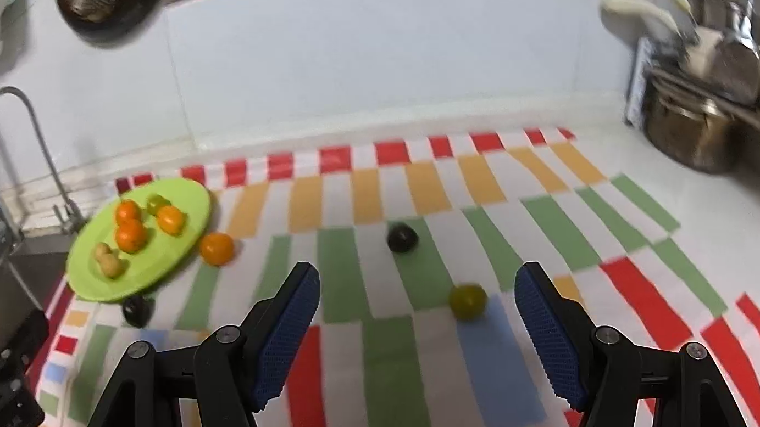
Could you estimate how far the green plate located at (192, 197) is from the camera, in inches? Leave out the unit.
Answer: 13.5
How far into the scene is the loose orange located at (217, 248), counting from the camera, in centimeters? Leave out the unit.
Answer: 26.6
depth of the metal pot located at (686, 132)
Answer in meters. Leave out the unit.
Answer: 0.387
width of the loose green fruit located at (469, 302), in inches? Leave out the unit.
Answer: 1.1
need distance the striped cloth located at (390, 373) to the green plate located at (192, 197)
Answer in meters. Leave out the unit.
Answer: 0.311
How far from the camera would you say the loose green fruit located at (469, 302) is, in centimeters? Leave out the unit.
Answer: 22.3
